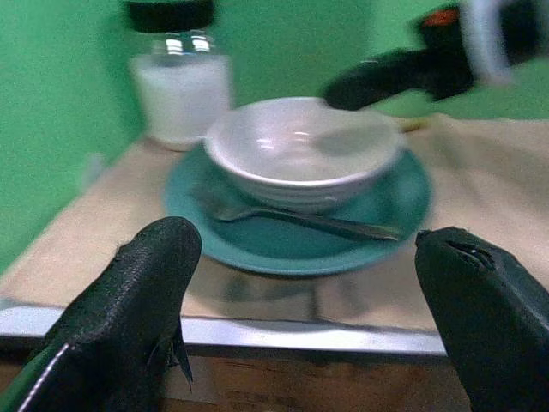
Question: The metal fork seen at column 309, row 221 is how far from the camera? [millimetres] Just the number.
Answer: 284

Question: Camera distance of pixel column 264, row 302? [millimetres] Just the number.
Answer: 242

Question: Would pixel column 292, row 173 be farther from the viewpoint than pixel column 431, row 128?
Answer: no

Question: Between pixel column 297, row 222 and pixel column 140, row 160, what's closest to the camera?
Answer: pixel column 297, row 222

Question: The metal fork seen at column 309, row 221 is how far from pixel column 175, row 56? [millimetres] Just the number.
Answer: 227

